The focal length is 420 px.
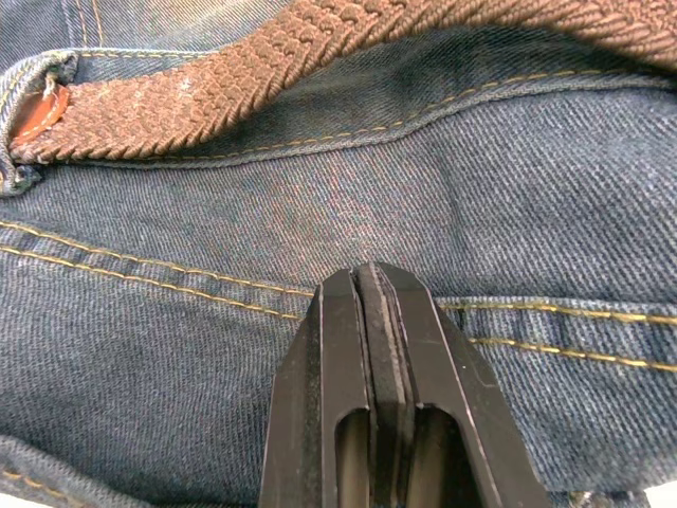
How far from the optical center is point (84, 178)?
11.6cm

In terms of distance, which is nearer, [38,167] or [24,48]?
[38,167]

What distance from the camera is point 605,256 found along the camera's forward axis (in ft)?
0.249

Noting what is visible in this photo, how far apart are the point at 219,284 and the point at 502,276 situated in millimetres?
66

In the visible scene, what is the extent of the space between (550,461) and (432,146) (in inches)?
2.70

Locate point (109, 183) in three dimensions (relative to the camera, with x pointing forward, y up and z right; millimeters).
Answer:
(115, 19, -63)

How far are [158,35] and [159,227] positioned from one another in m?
0.084

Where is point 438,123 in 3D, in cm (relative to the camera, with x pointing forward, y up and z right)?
(9.4, 2.9, 2.3)

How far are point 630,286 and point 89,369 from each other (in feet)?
0.391

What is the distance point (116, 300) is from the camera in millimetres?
102

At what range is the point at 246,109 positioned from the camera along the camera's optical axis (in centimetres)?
9.8

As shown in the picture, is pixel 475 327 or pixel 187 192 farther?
pixel 187 192

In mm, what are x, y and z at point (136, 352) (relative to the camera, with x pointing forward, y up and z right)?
(104, -26, -50)

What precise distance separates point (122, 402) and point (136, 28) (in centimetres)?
13.2

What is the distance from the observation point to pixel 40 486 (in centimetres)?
8.3

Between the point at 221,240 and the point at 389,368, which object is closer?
the point at 389,368

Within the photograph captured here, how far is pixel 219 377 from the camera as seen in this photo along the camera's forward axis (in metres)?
0.099

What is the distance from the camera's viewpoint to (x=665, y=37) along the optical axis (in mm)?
74

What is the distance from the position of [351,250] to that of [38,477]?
3.17 inches

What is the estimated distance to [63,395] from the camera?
97 millimetres

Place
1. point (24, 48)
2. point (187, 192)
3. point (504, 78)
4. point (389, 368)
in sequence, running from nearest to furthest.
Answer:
point (389, 368) < point (504, 78) < point (187, 192) < point (24, 48)

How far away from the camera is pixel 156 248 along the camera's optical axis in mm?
108

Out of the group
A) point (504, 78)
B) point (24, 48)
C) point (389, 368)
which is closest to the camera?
point (389, 368)
